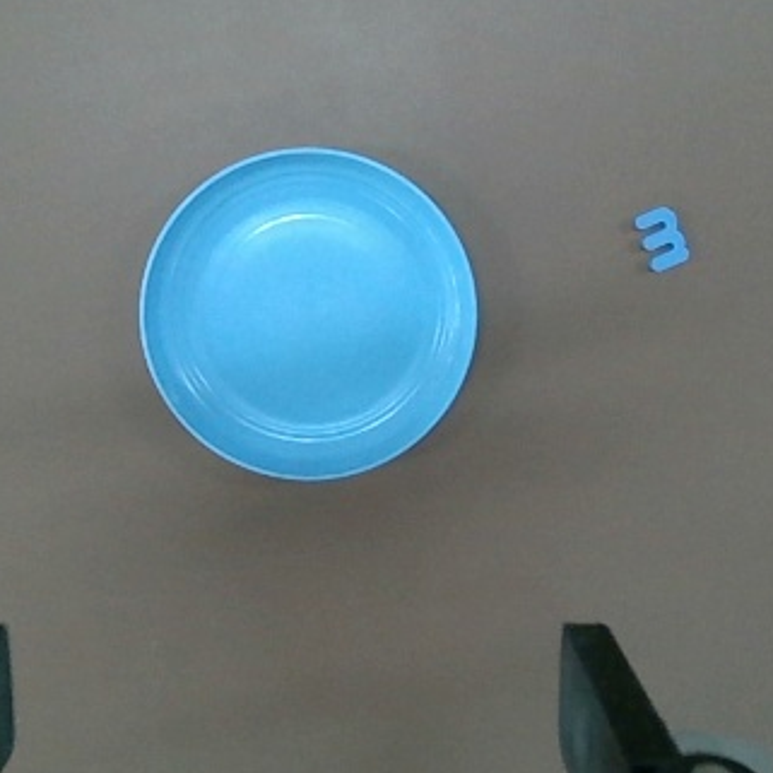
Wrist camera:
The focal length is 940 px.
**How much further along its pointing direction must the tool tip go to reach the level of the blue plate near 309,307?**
404 mm

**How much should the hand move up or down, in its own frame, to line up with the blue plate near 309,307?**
18 mm up

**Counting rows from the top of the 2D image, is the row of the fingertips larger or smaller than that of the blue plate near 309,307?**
larger

